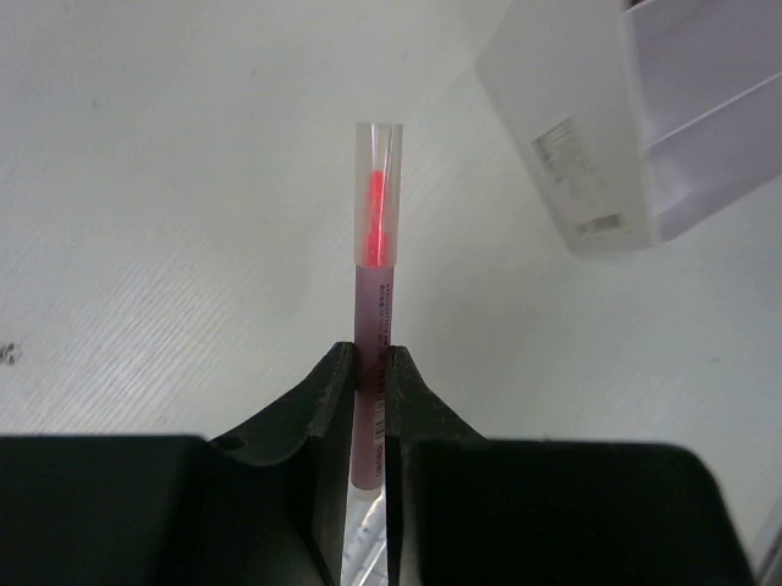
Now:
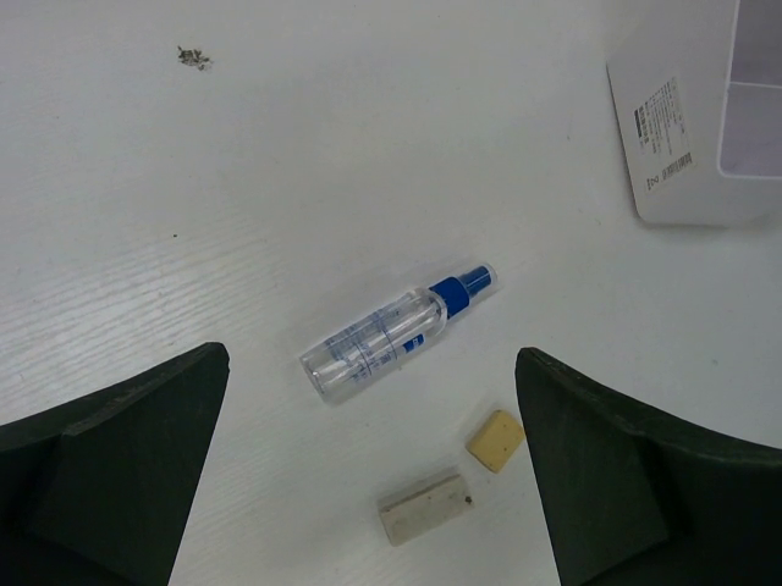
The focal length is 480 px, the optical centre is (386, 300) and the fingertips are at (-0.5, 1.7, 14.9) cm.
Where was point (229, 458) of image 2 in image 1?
out of view
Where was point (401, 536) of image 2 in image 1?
out of view
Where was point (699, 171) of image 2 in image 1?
[634, 235]
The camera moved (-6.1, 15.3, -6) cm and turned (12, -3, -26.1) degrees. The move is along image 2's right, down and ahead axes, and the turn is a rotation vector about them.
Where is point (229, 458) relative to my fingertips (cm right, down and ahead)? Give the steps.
Same point in image 1: out of view, so can't triangulate
Depth ~ 27.0 cm
Right of the camera = (x - centre x) * depth / focal length = (229 - 386) * 27.0 / 480 = -8.8 cm
Down from the camera = (y - centre y) * depth / focal length = (458 - 300) * 27.0 / 480 = 8.9 cm
From the fingertips = (right, down, depth) - fingertips = (-8.8, 8.9, 27.0) - (-0.5, 1.7, 14.9) = (-8.3, 7.2, 12.1) cm
Between the fingers? no
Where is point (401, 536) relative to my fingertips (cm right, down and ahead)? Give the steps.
Same point in image 1: out of view, so can't triangulate
Depth ~ 27.3 cm
Right of the camera ~ 0.9 cm
Down from the camera ~ 13.6 cm
From the fingertips = (right, down, depth) - fingertips = (0.9, 13.6, 27.3) - (-0.5, 1.7, 14.9) = (1.4, 11.9, 12.4) cm
Between the fingers? no
